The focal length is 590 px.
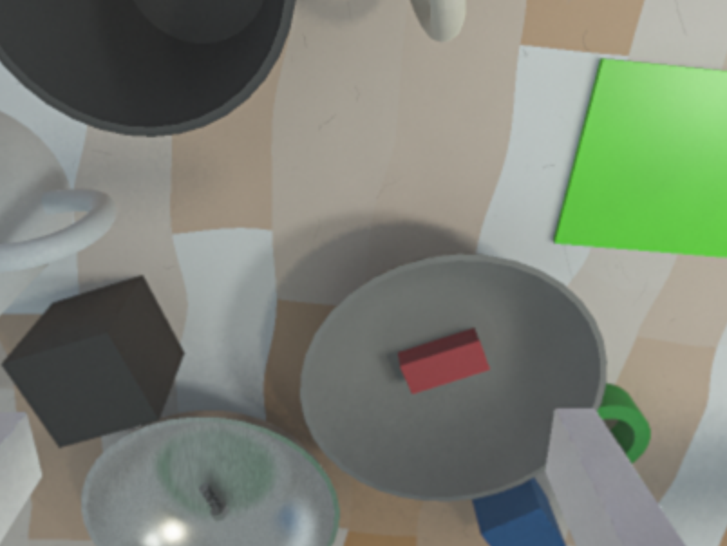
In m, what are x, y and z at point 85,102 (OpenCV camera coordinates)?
(-0.084, -0.052, 0.172)

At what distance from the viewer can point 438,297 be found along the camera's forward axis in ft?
0.99

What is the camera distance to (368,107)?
0.843 ft

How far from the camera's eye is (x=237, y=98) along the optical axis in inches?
6.58

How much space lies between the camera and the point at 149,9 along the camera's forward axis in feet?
0.75

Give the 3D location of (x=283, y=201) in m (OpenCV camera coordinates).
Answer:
(-0.039, -0.035, 0.277)

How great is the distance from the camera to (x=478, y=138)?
0.873 feet

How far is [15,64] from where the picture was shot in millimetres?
160

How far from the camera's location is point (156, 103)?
184mm

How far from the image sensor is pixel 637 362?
1.088 feet
